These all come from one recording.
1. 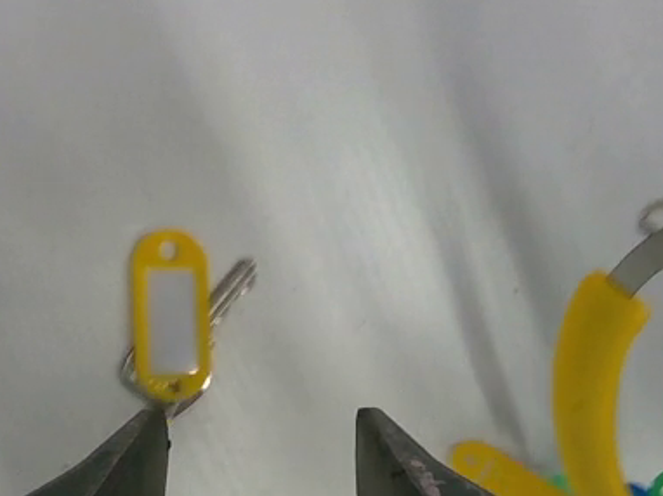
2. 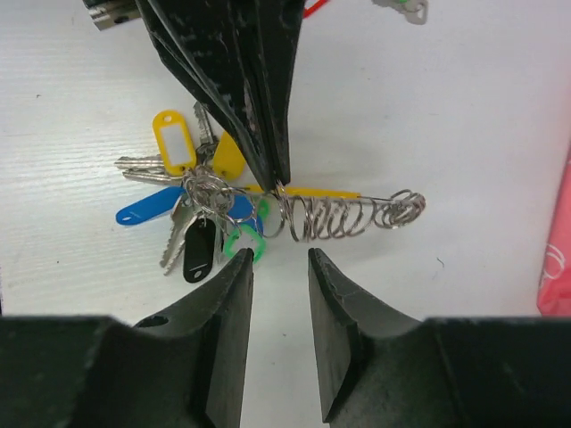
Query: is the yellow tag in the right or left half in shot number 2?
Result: left
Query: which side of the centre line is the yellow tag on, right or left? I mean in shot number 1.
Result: right
